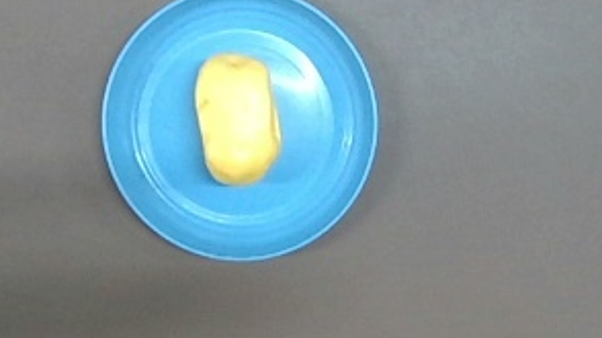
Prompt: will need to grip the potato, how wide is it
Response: About 0.053 meters.

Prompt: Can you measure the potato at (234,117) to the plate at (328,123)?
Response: About 0.079 meters.

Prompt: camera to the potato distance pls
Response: About 0.538 meters.

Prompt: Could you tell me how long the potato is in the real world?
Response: About 0.089 meters.

